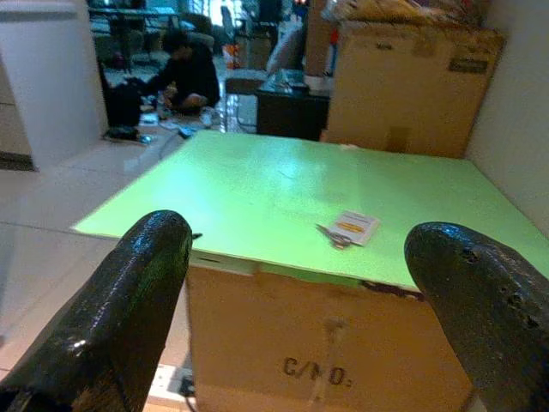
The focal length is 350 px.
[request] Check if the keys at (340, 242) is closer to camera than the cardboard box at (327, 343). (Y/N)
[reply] Y.
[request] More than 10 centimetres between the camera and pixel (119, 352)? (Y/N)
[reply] N.
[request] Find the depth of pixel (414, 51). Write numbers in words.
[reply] Seventy-two centimetres.
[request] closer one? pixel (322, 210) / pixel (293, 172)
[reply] Pixel (322, 210).
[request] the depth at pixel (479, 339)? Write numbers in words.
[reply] Seven centimetres.
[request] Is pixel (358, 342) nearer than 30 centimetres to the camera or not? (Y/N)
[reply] N.
